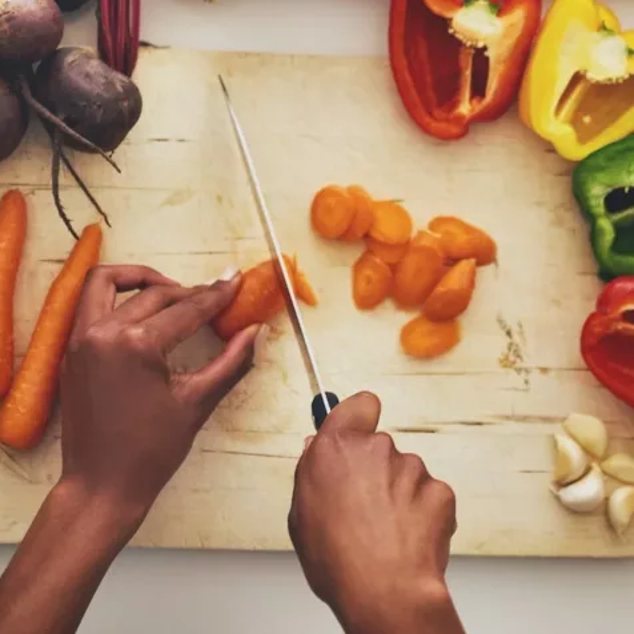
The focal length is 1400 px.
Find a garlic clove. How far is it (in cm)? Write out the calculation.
Pixel: (569, 460)
Opposite edges: (566, 436), (570, 482)
Size in pixels = √((570 − 566)² + (482 − 436)²) = 46 px
Actual size ≈ 2.9 cm
Depth = focal length × actual size / size in pixels = 1400 × 2.9 / 46 = 88.3 cm
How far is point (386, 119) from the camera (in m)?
0.894
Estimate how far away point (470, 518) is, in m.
0.876
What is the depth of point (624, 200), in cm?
88.0
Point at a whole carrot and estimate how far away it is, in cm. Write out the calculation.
Pixel: (45, 349)
Opposite edges: (11, 445), (93, 224)
Size in pixels = √((93 − 11)² + (445 − 224)²) = 236 px
Actual size ≈ 14.6 cm
Depth = focal length × actual size / size in pixels = 1400 × 14.6 / 236 = 86.6 cm
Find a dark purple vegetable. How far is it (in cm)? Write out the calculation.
Pixel: (84, 108)
Opposite edges: (75, 233), (83, 48)
Size in pixels = √((83 − 75)² + (233 − 48)²) = 185 px
Actual size ≈ 11.1 cm
Depth = focal length × actual size / size in pixels = 1400 × 11.1 / 185 = 84.0 cm
